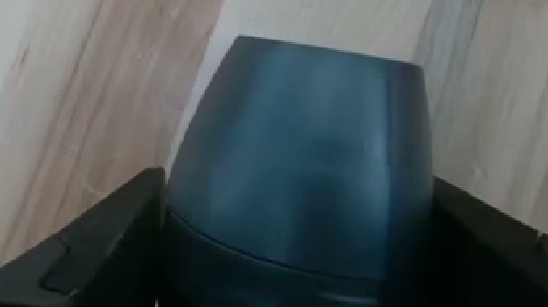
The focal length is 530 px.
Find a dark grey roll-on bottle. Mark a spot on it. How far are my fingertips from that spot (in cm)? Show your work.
Where the fingertips would meet: at (288, 191), depth: about 11.0 cm
Dark grey roll-on bottle: at (303, 181), depth: about 7.4 cm
Forward = object depth - fingertip depth = 7.4 - 11.0 = -3.6 cm
Right of the fingertips: about -0.1 cm
Down from the fingertips: about -0.8 cm
Straight-line distance = sqrt(forward^2 + right^2 + down^2) = sqrt((-3.6)^2 + (-0.1)^2 + (-0.8)^2) = 3.7 cm
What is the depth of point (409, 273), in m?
0.08
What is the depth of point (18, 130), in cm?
12.2
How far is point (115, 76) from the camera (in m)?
0.12
